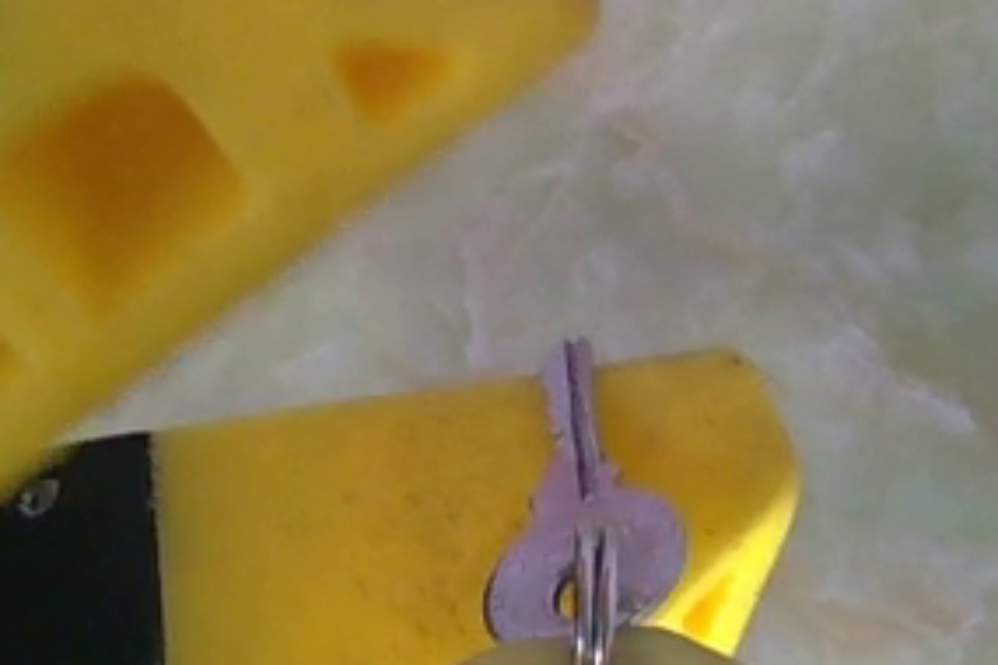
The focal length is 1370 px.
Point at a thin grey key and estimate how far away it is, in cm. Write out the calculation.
Pixel: (572, 488)
Endpoints: (538, 488), (680, 526)
Size in pixels = √((680 − 538)² + (526 − 488)²) = 147 px
Physical size ≈ 1.1 cm
Depth = focal length × physical size / size in pixels = 1370 × 1.1 / 147 = 10.3 cm
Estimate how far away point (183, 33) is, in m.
0.06
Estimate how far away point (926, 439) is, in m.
0.25
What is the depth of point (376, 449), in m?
0.12
